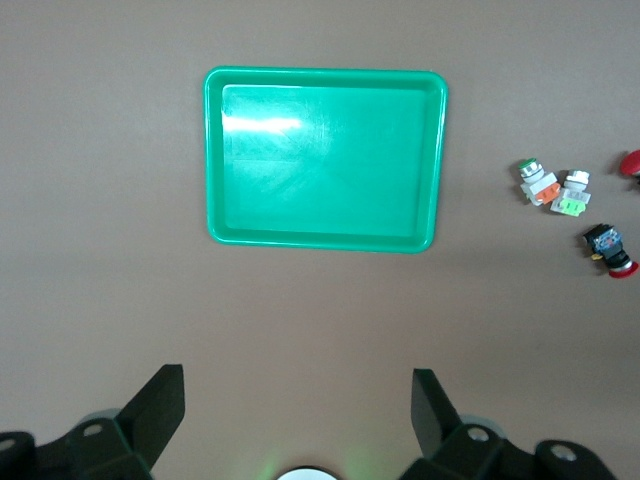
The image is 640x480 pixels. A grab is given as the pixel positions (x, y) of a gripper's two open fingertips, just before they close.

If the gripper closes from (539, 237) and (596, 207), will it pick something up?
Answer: No

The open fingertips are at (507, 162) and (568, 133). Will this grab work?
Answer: No

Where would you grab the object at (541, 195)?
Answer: [[537, 211], [554, 167]]

